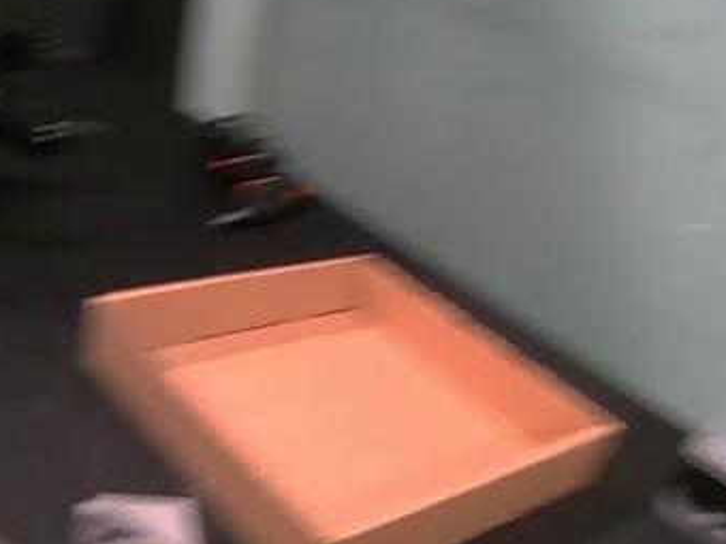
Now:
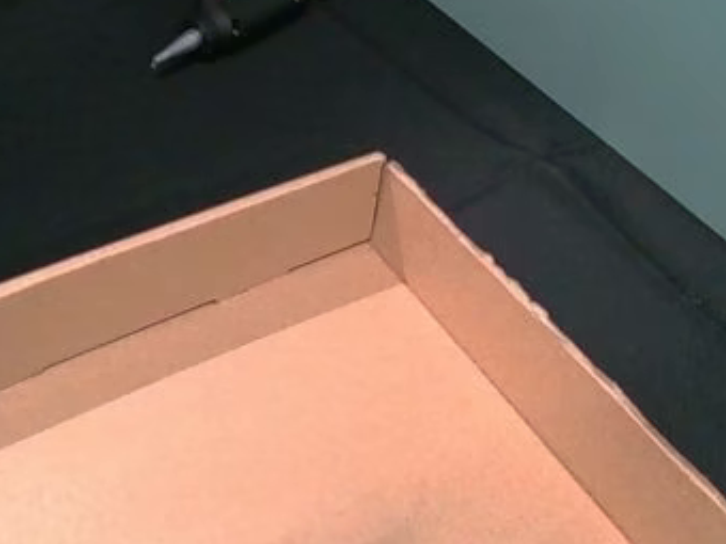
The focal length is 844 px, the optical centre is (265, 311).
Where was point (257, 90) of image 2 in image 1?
[277, 244]
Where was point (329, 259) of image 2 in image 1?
[337, 314]
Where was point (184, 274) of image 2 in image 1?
[272, 300]
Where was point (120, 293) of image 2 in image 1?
[243, 302]
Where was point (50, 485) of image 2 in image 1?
[217, 384]
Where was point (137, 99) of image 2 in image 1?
[210, 240]
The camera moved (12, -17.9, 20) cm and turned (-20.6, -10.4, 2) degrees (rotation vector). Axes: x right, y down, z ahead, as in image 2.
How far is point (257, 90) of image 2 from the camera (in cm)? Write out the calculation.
Match in image 1: (277, 244)
Lens distortion: small
Without the rotation = (277, 244) rotated by (20.6, 10.4, -2) degrees = (435, -94)
Disparity in y = -94 - 90 = -184 px
Pixels from centre = -94 - 311 = -405 px
Depth = (focal length × move down - pixels from centre × move ahead) / disparity = (844 × (-17.9) - (-405) × 20) / (-184) = (-15107.6 - (-8100)) / (-184) = -7007.6 / (-184) = 38.1 cm
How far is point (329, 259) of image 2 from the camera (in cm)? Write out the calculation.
Match in image 1: (337, 314)
Lens distortion: small
Without the rotation = (337, 314) rotated by (20.6, 10.4, -2) degrees = (502, -15)
Disparity in y = -15 - 259 = -274 px
Pixels from centre = -15 - 311 = -326 px
Depth = (focal length × move down - pixels from centre × move ahead) / disparity = (844 × (-17.9) - (-326) × 20) / (-274) = (-15107.6 - (-6520)) / (-274) = -8587.6 / (-274) = 31.3 cm
